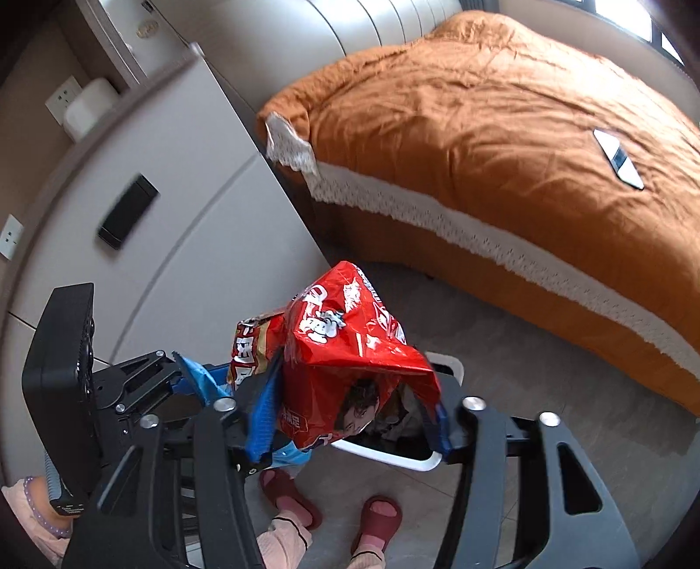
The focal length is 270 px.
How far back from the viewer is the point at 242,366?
131 millimetres

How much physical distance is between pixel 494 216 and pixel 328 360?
15.78 inches

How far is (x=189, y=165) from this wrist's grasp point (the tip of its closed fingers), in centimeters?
26.0

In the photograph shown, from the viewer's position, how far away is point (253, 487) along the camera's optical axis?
649 mm

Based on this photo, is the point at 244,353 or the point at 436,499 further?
the point at 436,499

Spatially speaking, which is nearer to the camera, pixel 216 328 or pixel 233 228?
pixel 233 228

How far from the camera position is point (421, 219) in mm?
472

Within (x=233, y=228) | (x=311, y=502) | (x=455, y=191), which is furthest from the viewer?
(x=311, y=502)

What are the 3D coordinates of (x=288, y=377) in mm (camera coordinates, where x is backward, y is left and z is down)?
(-97, 23, 35)

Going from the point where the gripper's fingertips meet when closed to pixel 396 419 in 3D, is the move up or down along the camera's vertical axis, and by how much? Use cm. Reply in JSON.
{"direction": "down", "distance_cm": 28.5}

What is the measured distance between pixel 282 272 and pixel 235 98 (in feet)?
1.334

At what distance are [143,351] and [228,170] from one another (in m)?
0.246

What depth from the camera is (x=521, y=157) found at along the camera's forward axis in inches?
12.64

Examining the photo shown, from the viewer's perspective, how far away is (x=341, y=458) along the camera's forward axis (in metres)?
0.647

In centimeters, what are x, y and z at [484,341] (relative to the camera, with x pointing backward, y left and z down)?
(-68.7, -38.7, 15.3)

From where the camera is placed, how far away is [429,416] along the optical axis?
0.258 feet

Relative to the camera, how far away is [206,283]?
31.3 cm

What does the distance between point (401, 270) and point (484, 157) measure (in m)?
0.540

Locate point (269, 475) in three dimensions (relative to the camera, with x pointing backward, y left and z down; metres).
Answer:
(-0.638, 0.240, 0.568)

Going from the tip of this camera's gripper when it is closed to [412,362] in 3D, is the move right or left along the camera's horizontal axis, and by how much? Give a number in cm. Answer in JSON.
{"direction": "right", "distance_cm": 2.0}

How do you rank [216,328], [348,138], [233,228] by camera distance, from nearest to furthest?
[233,228], [216,328], [348,138]

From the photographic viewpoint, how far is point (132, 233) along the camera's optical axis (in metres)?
0.202

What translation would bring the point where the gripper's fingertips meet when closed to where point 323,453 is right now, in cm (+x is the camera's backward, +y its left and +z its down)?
(-53.5, 7.5, 44.0)

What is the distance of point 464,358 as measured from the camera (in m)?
0.684

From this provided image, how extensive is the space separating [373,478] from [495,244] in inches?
25.67

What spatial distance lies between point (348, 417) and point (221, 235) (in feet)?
0.936
